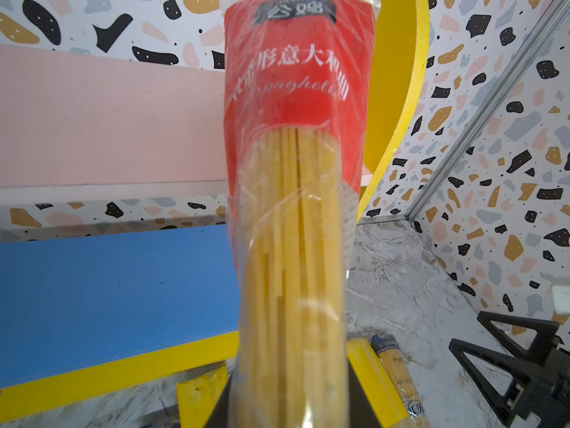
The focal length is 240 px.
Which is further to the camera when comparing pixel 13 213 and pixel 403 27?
pixel 13 213

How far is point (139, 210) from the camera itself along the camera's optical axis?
57.1 cm

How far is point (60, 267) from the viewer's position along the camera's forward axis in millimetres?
382

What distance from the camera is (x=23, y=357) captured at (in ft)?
0.99

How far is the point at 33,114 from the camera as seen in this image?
7.48 inches

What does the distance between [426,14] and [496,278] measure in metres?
0.74

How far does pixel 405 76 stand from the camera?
173mm

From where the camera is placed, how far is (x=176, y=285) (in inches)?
15.51

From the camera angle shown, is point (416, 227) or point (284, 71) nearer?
point (284, 71)

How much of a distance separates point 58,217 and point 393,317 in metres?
0.78

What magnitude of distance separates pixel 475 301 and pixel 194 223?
84.4 centimetres

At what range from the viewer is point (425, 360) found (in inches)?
20.30

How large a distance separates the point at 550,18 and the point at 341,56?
2.420 feet

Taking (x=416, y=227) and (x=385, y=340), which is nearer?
(x=385, y=340)

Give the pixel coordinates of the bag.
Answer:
[292, 92]

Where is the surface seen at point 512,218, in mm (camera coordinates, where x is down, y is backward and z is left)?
(12, -590, -588)

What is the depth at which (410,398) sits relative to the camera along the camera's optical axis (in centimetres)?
43.0

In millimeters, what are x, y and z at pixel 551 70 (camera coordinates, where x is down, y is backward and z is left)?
(-289, -504, -578)
